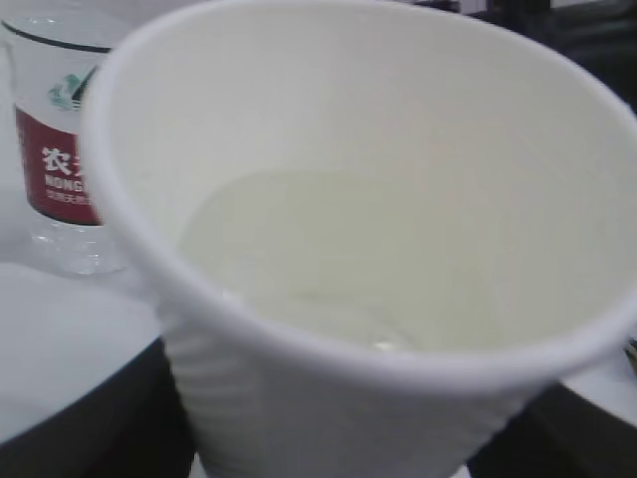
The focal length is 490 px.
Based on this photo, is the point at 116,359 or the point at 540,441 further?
the point at 116,359

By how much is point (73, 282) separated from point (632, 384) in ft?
1.04

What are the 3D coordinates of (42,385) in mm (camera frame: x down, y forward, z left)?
(68, 208, 116)

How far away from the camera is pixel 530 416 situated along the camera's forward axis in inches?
2.89

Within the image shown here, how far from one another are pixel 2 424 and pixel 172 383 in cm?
15.2

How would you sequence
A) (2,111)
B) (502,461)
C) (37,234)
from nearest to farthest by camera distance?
(502,461)
(37,234)
(2,111)

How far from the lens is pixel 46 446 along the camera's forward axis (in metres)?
0.06

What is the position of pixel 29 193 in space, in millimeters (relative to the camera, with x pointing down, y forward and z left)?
(-15, 251, 147)

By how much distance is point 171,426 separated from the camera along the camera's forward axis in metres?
0.09

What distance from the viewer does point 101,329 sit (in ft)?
0.78

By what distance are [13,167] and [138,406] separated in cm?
32.1

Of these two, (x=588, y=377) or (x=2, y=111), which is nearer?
(x=588, y=377)

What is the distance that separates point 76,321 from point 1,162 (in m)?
0.16

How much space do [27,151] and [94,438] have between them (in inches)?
8.37

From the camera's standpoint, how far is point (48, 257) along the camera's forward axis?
0.27 m

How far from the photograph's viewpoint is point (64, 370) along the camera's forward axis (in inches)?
8.49

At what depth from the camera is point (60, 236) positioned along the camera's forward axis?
0.26 metres

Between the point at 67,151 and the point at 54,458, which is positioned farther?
the point at 67,151

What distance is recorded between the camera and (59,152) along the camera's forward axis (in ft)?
0.76

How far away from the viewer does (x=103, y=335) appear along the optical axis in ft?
0.77

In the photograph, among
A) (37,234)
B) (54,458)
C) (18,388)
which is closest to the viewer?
(54,458)

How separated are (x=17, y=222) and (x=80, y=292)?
0.237 feet

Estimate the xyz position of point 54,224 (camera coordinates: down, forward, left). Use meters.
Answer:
(0.001, 0.255, 0.137)
